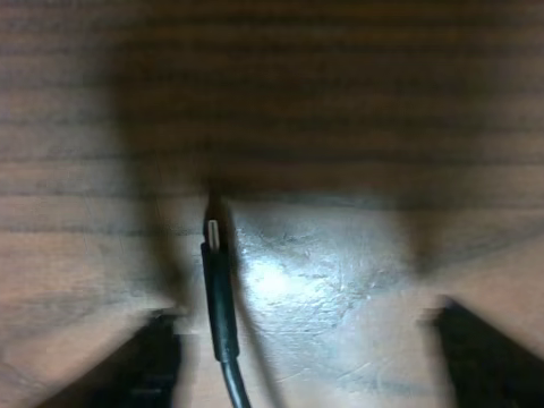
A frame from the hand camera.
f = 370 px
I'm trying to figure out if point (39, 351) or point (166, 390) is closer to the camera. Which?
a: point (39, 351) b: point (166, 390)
b
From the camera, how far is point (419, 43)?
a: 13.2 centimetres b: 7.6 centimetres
b
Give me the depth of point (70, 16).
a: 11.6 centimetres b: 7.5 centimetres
b
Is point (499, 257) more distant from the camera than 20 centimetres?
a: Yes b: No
b
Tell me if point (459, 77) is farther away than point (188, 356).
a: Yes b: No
b
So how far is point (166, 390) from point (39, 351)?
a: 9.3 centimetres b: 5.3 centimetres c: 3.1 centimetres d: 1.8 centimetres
b
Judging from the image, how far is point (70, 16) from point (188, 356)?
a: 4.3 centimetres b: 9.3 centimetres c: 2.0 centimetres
b
